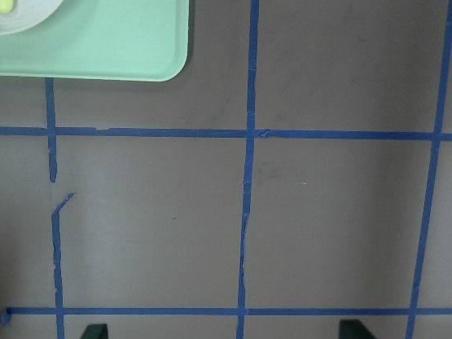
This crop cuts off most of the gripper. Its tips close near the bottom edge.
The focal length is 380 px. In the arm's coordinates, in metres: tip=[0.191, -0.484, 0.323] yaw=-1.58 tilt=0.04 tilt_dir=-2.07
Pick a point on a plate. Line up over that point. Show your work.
Plate: pixel (31, 11)
Where the gripper would land: (196, 208)
Gap right in the picture ≈ -0.183 m
Gap up in the picture ≈ 0.237 m
Picture right, in the arm's axes = (cos(yaw), sin(yaw)) = (cos(-1.58), sin(-1.58)) = (-0.009, -1.000)
Picture up, in the arm's axes = (-sin(yaw), cos(yaw)) = (1.000, -0.009)
Move = gap right · picture right + gap up · picture up = -0.183 · (-0.009, -1.000) + 0.237 · (1.000, -0.009) = (0.239, 0.181) m
Target = tip + move = (0.191, -0.484) + (0.239, 0.181) = (0.430, -0.303) m
Distance to move = √(0.239² + 0.181²) = 0.300 m
Already lined up (within 0.02 m)? 0.300 ≥ 0.02, so no
